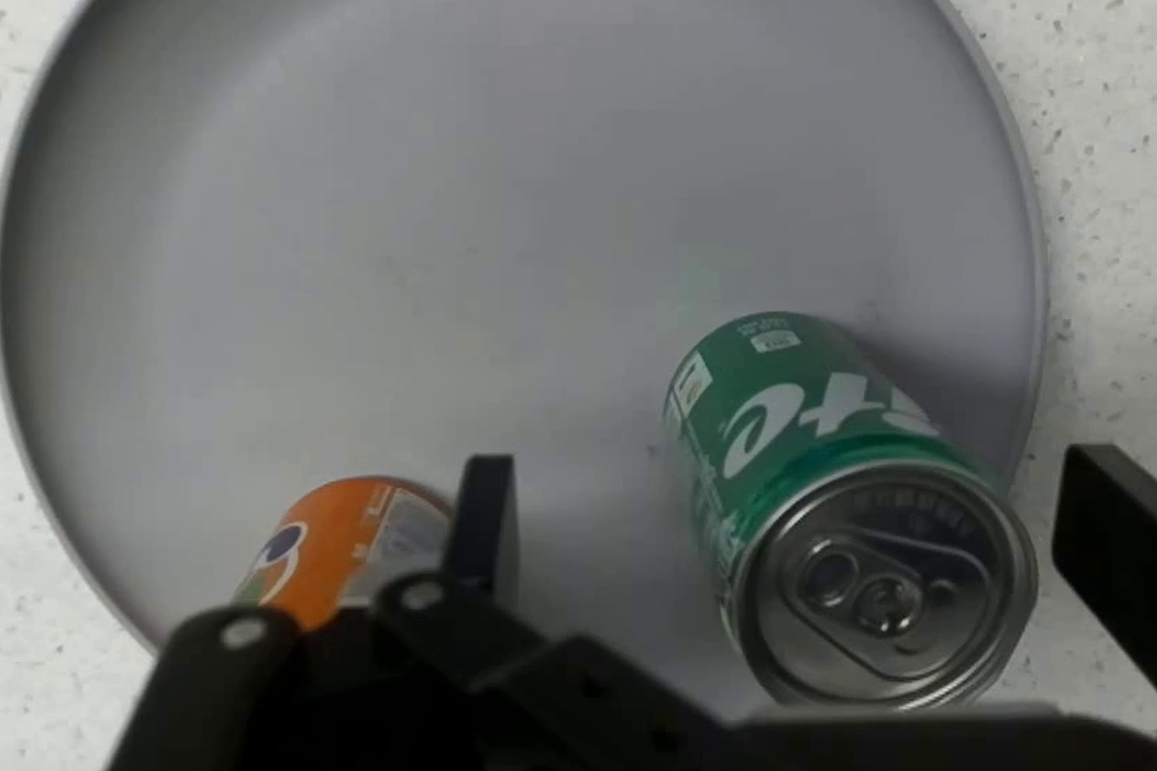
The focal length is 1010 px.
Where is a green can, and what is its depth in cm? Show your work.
Position in the image: (789, 435)
Edge pixels: (710, 557), (976, 465)
Span in the image = sqrt((976 - 710)**2 + (557 - 465)**2) = 281 px
True span ~ 5.0 cm
Distance = focal length * true span / span in the image = 1010 * 5.0 / 281 = 18.0 cm
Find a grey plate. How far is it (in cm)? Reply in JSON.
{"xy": [520, 140], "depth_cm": 25.2}
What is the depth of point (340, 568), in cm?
22.7
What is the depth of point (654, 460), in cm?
28.0
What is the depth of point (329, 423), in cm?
27.2
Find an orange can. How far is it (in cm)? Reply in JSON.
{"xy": [340, 546], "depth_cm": 23.8}
